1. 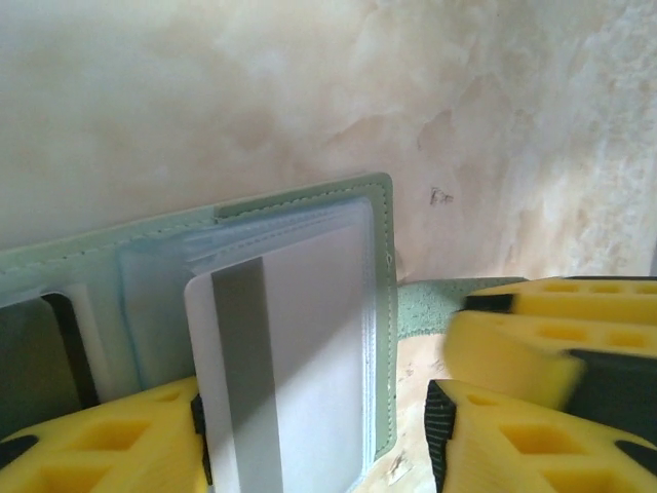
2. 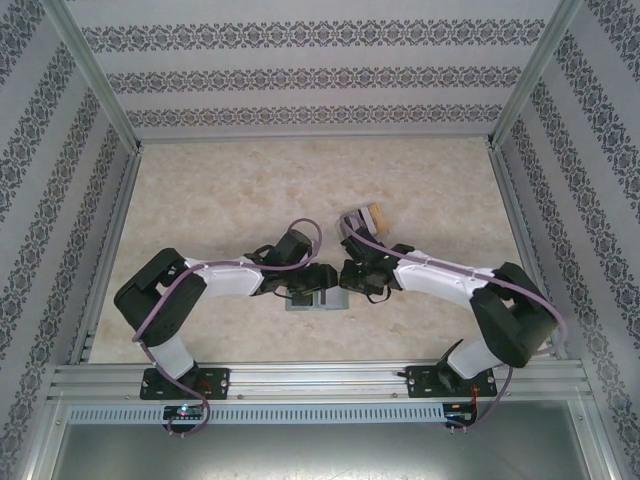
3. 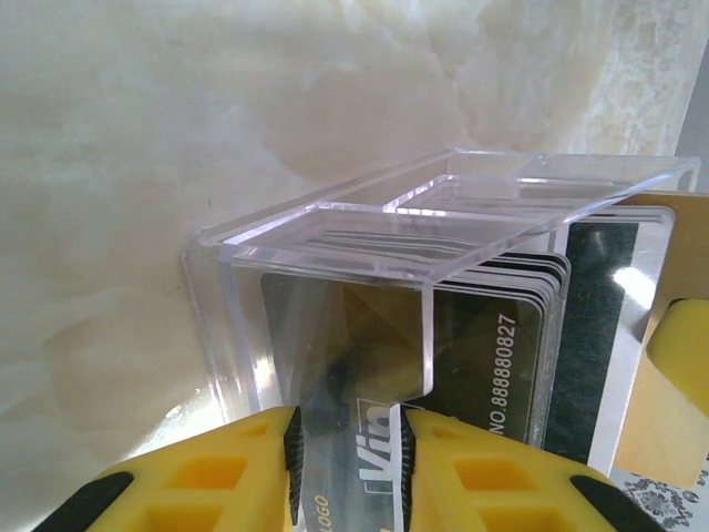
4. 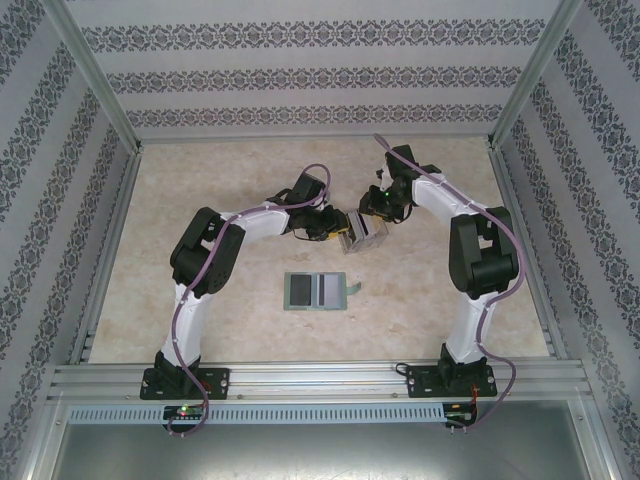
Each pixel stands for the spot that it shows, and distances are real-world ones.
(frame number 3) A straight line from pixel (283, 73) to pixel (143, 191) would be 3.8 cm long.
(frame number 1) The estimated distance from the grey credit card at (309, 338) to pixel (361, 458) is 6.2 cm.
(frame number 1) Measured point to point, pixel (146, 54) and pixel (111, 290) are 4.6 cm apart.
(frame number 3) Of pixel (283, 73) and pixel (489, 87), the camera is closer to pixel (283, 73).
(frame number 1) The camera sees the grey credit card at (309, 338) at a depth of 10.1 cm.
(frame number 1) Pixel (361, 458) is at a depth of 13.6 cm.
